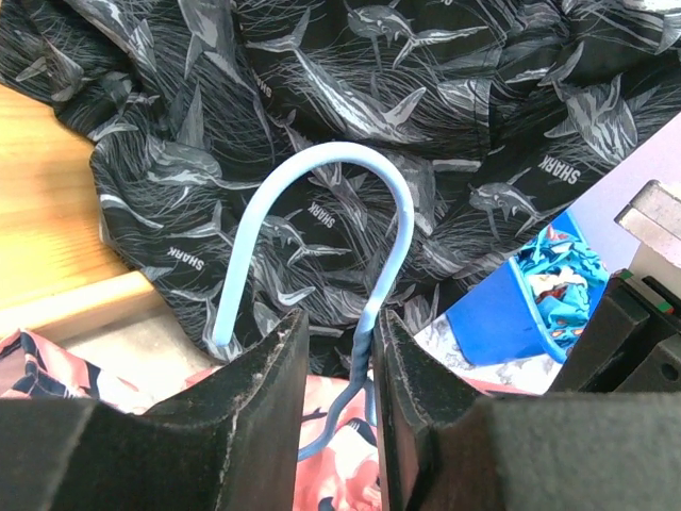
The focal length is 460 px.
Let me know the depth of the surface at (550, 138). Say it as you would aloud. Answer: twenty-six centimetres
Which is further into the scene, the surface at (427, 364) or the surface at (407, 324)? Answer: the surface at (407, 324)
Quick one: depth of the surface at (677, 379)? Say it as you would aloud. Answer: nineteen centimetres
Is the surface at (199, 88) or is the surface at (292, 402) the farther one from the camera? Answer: the surface at (199, 88)
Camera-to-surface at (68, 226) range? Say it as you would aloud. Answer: thirty-four centimetres
